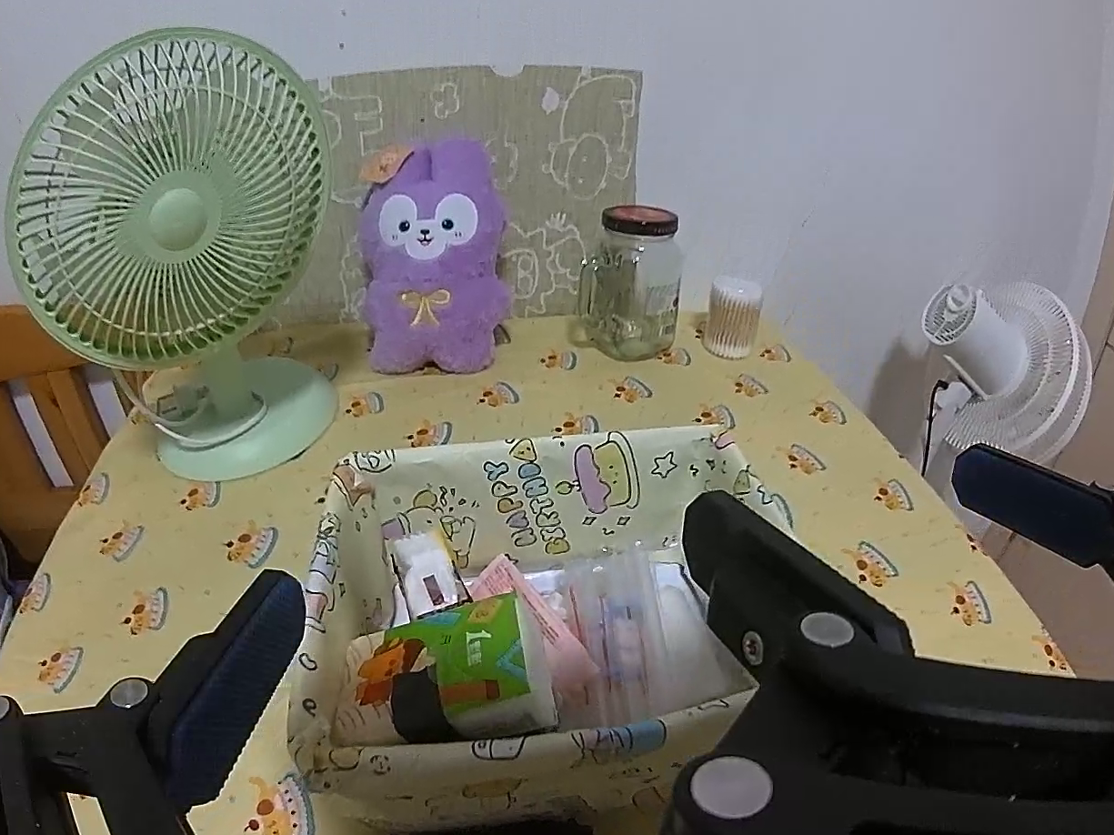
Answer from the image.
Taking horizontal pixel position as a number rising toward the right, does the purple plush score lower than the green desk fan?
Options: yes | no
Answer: no
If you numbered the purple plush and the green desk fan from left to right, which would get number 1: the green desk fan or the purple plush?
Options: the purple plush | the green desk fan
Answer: the green desk fan
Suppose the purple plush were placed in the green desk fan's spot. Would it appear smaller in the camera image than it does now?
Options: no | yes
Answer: no
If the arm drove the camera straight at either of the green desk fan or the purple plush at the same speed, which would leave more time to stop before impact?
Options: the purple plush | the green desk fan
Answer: the purple plush
